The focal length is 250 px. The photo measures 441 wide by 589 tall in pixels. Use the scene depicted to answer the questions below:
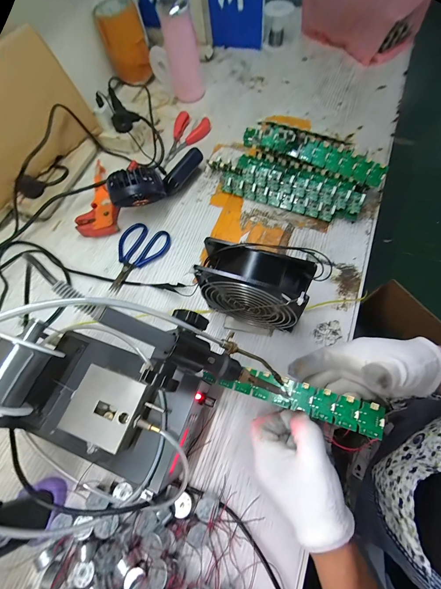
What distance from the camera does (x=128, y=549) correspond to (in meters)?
0.248

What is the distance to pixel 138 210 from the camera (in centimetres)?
47.0

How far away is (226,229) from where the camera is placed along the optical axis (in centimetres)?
43.6

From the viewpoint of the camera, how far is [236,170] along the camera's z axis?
0.455 metres

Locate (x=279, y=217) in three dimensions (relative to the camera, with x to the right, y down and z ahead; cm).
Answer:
(9.9, -12.6, 42.7)

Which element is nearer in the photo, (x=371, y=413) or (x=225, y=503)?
(x=371, y=413)

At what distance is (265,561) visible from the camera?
236 millimetres

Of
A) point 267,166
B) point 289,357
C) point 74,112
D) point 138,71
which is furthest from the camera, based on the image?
point 138,71

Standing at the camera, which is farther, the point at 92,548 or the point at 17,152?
the point at 17,152

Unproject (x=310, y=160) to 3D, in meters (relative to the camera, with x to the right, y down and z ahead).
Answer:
(0.144, -0.208, 0.409)

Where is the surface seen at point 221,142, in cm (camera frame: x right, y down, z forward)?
(0.4, -29.5, 52.5)

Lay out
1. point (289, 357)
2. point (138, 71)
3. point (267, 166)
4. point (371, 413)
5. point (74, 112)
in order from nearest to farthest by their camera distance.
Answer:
point (371, 413), point (289, 357), point (267, 166), point (74, 112), point (138, 71)

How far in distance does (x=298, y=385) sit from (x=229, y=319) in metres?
0.129

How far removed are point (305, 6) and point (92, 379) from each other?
3.115 ft

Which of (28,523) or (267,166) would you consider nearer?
(28,523)

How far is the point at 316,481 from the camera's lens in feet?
0.659

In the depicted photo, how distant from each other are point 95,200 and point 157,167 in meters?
0.125

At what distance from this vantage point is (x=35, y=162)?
48.0 cm

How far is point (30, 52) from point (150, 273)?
39.2 cm

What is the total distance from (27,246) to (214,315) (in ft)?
1.171

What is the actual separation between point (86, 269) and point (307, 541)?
44.7 centimetres

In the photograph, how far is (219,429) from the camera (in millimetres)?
304

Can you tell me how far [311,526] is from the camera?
191 mm
